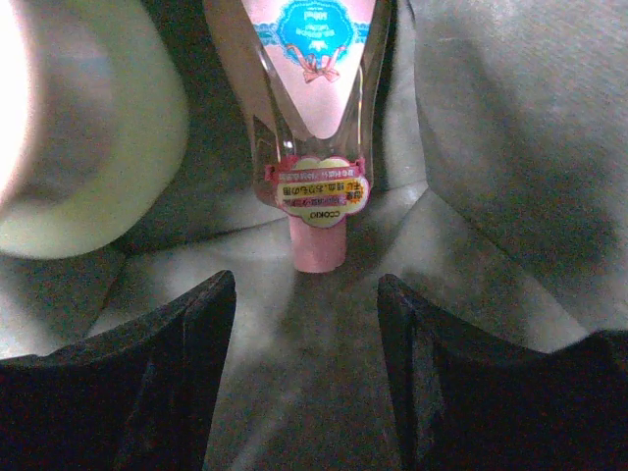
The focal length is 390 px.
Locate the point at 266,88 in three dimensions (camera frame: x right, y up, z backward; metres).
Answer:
(-0.024, 0.062, -0.166)

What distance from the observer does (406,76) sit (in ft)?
0.764

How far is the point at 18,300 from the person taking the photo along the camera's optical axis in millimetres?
163

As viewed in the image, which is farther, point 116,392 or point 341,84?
point 341,84

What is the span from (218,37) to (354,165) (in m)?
0.082

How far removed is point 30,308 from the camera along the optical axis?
16.5 cm

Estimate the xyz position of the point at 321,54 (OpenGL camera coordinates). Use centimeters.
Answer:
(0.0, 7.9, -17.0)

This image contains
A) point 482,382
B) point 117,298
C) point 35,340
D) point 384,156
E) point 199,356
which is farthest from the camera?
point 384,156

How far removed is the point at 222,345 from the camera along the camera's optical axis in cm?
12.9

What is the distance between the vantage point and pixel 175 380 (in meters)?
0.089

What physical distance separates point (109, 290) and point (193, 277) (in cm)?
4.1

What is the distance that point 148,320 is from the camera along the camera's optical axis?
9.1 cm

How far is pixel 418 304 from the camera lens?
10.9 cm

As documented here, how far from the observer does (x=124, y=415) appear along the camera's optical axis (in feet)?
0.224

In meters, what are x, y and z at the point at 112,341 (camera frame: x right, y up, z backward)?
(-0.041, -0.022, -0.075)

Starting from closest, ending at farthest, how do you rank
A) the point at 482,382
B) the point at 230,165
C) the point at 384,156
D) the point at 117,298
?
the point at 482,382 < the point at 117,298 < the point at 230,165 < the point at 384,156

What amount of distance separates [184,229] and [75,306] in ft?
0.208

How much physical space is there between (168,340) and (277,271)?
0.111 metres

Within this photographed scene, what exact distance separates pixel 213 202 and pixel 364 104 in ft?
0.316

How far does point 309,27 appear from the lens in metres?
0.166

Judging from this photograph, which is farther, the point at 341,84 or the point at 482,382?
the point at 341,84

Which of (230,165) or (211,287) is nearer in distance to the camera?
(211,287)

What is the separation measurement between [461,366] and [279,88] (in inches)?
5.45
